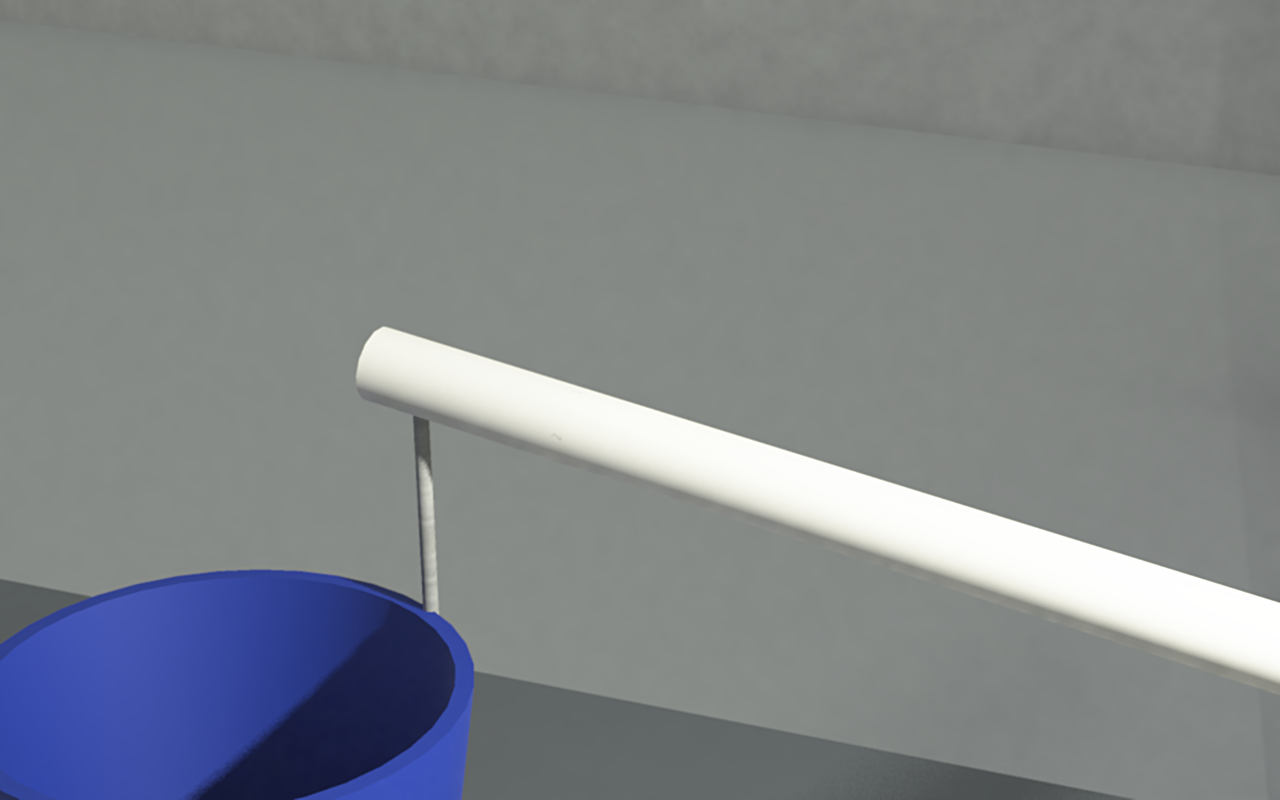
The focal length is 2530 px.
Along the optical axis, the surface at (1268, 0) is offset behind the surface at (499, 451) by 0.81 m.
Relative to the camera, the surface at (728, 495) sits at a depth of 0.39 m.
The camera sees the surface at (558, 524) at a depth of 2.72 m.
